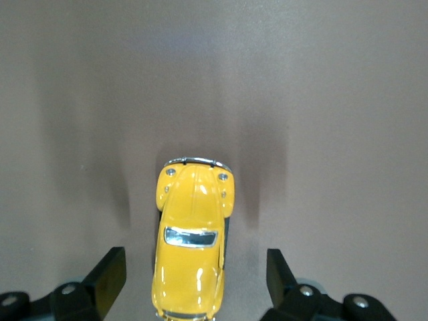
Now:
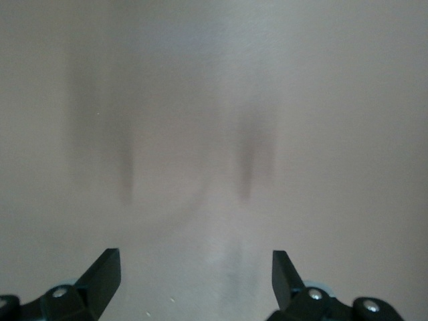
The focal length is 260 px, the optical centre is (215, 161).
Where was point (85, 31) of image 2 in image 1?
[140, 235]
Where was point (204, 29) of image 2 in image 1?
[269, 216]
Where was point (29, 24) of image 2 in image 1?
[82, 237]
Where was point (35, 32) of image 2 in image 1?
[90, 243]
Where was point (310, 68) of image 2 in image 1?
[389, 238]
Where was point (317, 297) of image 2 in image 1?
on the gripper
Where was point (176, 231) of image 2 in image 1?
out of view
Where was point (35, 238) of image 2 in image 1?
out of view
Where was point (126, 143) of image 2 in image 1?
out of view
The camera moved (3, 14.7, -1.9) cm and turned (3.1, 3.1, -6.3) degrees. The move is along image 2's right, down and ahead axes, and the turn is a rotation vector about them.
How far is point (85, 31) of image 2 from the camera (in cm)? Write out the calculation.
In image 1: (140, 235)
Lens distortion: small
Without the rotation = (140, 235) rotated by (-3.1, -3.1, 6.3) degrees = (114, 242)
Disparity in y = 242 − 31 = 211 px
Pixels from centre = 242 − 161 = 81 px
Depth = (focal length × move down − pixels from centre × move ahead) / disparity = (260 × 14.7 − 81 × (-1.9)) / 211 = (3822 − (-153.9)) / 211 = 3975.9 / 211 = 18.8 cm
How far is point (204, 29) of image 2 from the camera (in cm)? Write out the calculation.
In image 1: (269, 216)
Lens distortion: small
Without the rotation = (269, 216) rotated by (-3.1, -3.1, 6.3) degrees = (248, 235)
Disparity in y = 235 − 29 = 206 px
Pixels from centre = 235 − 161 = 74 px
Depth = (focal length × move down − pixels from centre × move ahead) / disparity = (260 × 14.7 − 74 × (-1.9)) / 206 = (3822 − (-140.6)) / 206 = 3962.6 / 206 = 19.2 cm
